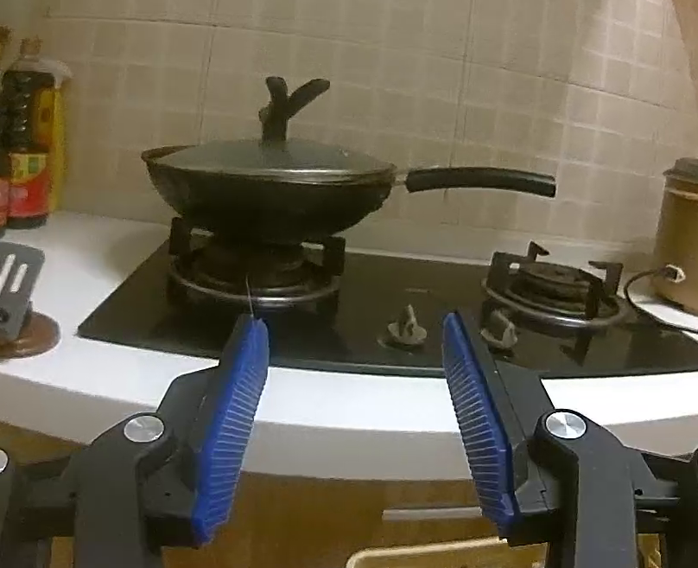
[INFO] depth to pixel (109, 209) (metres): 0.90
[INFO] camera range gap pixel (421, 136) over pixel (341, 163) (metres): 0.34
[INFO] pixel (617, 46) depth (metres): 0.89
[INFO] true distance pixel (341, 163) to pixel (421, 136) (metres): 0.39
